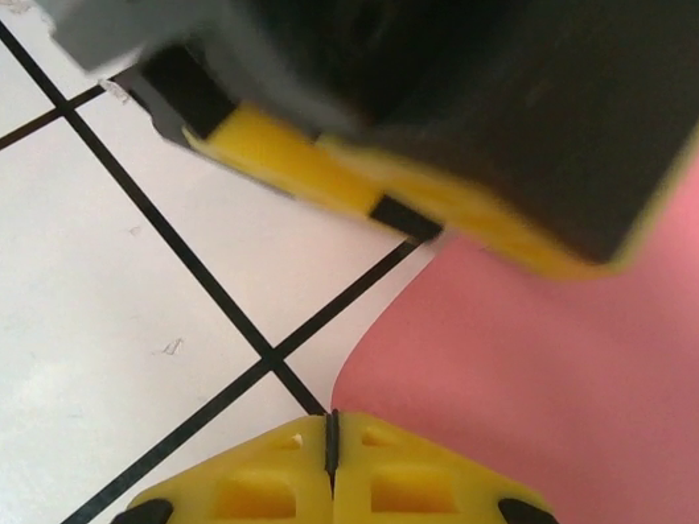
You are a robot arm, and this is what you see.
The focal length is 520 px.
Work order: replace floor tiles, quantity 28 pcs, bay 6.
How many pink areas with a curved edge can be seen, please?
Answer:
There is one pink area with a curved edge.
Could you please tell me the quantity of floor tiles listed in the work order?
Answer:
28 pcs
In the actual world, the spot at pixel (21, 511) is how far from the spot at (587, 393)? (Unit: inches)
Answer:
5.6
Tell me the distance from the viewpoint to the spot at pixel (649, 392). (Unit: inches)
Answer:
5.7
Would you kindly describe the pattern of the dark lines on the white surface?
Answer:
The dark lines cross each other to form a grid, like the joints between tiles.
Estimate how far from the lens the spot at (587, 393) is. (Unit: inches)
Answer:
5.6
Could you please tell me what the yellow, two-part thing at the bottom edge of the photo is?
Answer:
The gripper's fingers
